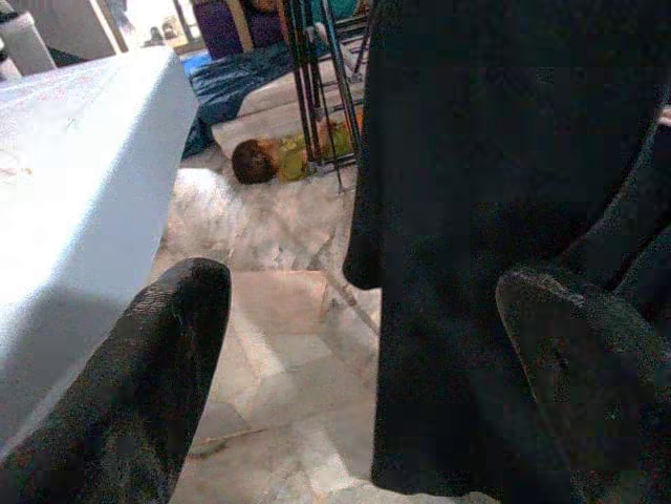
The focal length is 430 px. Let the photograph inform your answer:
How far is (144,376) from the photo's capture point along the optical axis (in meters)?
0.059

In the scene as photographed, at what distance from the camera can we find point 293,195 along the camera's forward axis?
1309 mm

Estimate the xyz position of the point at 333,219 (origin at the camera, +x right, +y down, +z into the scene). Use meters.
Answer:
(-0.017, -0.086, 1.199)

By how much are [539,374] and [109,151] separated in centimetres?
20.3

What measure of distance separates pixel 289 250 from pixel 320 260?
0.325ft

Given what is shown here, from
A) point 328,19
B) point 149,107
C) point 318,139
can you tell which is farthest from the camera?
point 318,139

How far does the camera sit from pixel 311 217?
3.995ft

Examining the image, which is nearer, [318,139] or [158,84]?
[158,84]

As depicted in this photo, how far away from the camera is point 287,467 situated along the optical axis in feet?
2.465

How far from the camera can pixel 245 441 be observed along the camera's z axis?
795mm

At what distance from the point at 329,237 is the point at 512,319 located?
105.8 cm

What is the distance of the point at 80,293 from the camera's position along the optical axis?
145 mm

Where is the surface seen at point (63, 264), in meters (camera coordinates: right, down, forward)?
(-0.094, 0.005, 0.143)

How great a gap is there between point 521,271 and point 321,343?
853mm

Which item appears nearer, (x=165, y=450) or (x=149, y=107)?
(x=165, y=450)

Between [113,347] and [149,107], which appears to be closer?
[113,347]

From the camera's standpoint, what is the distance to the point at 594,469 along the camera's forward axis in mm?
67

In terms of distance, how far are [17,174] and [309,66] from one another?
891mm

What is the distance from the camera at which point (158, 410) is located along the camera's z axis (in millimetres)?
63

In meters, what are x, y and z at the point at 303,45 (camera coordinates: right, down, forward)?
(-0.079, -0.444, 0.920)

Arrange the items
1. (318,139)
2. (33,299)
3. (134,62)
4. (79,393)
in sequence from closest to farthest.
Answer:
1. (79,393)
2. (33,299)
3. (134,62)
4. (318,139)

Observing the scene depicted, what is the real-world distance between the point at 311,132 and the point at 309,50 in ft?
0.944

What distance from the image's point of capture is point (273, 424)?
80.9 centimetres
